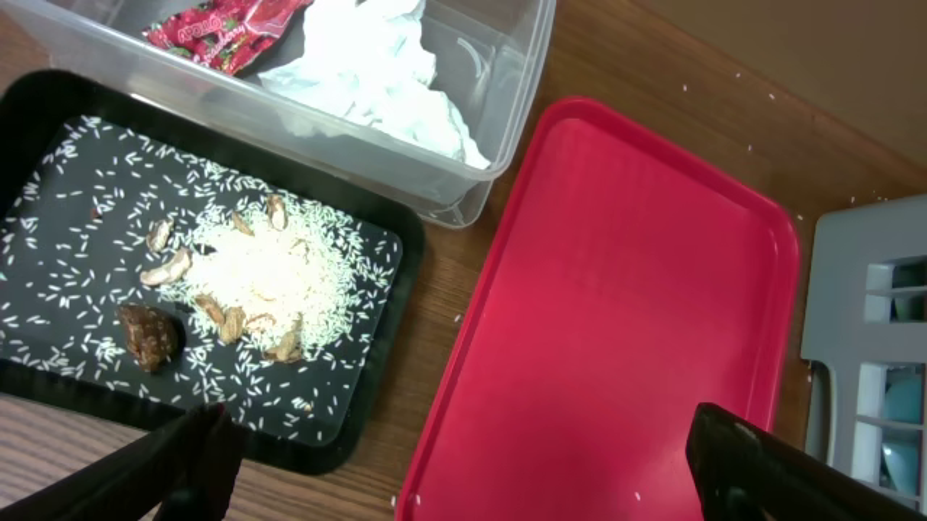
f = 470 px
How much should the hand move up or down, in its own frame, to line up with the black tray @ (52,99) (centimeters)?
The gripper's vertical error to the black tray @ (52,99), expressed in its own frame, is 3.4 cm up.
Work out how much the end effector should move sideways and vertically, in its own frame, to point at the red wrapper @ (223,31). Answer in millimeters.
It's 182 mm left and 74 mm up in the gripper's frame.
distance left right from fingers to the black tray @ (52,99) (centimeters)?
Looks like 27.0 cm left.
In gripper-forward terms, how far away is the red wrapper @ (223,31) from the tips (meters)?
0.321 m.
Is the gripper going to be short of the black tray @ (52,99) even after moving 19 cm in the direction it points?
Yes.
